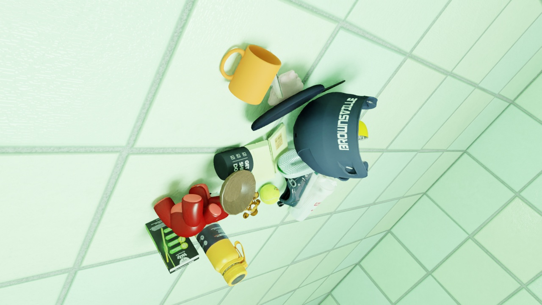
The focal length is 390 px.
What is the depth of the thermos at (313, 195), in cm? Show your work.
Opposite edges: (327, 176), (297, 220)
Real size across the line of sight: about 19.8 cm
Size in pixels = sqrt((327 - 297)^2 + (220 - 176)^2) = 53 px
Distance = focal length * real size / size in pixels = 390 * 19.8 / 53 = 145.7 cm
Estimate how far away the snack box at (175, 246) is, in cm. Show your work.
Opposite edges: (157, 218), (183, 266)
Real size across the line of sight: about 14.2 cm
Size in pixels = sqrt((183 - 157)^2 + (266 - 218)^2) = 55 px
Distance = focal length * real size / size in pixels = 390 * 14.2 / 55 = 100.7 cm
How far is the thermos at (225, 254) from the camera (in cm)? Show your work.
Opposite edges: (207, 225), (242, 280)
Real size across the line of sight: about 18.0 cm
Size in pixels = sqrt((242 - 207)^2 + (280 - 225)^2) = 65 px
Distance = focal length * real size / size in pixels = 390 * 18.0 / 65 = 108.0 cm
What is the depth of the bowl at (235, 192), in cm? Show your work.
Opposite edges: (237, 171), (237, 214)
Real size across the line of sight: about 10.7 cm
Size in pixels = 214 - 171 = 43 px
Distance = focal length * real size / size in pixels = 390 * 10.7 / 43 = 97.0 cm
